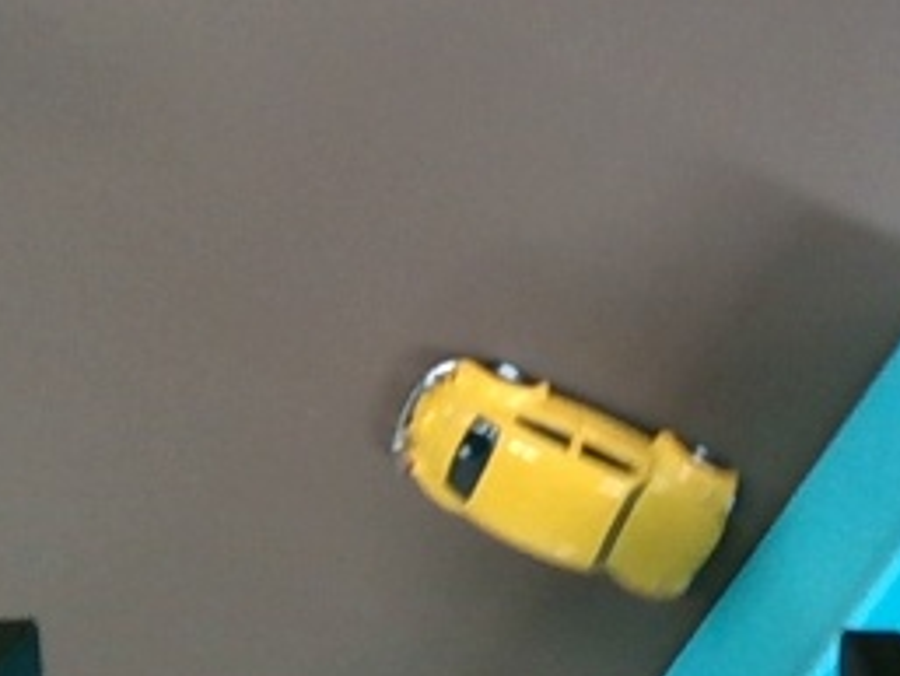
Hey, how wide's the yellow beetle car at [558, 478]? roughly 4.7cm
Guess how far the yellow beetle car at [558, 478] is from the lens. roughly 41.0cm
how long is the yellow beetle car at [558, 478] roughly 10.7cm
